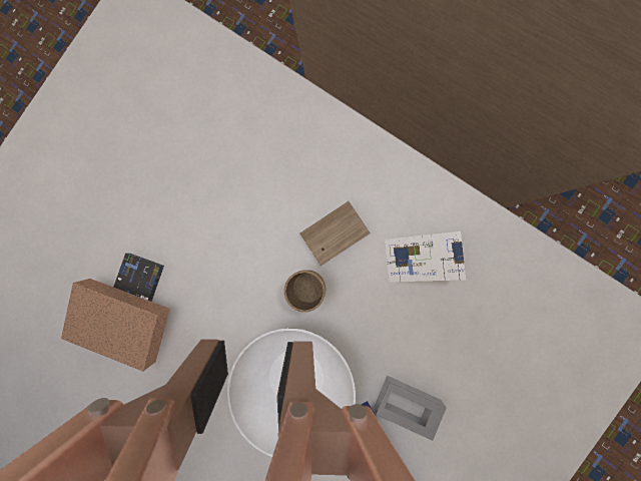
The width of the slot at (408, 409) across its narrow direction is 0.024 m.
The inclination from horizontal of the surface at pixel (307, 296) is 2°.
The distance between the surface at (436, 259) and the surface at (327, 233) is 0.151 m.
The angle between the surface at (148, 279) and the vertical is 89°.
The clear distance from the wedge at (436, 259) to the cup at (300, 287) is 0.092 m.
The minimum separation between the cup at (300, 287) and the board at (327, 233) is 0.011 m.
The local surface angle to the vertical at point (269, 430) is 39°.
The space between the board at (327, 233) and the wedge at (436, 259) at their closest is 0.023 m.
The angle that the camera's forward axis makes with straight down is 5°.
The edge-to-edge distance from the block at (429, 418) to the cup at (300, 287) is 0.140 m.
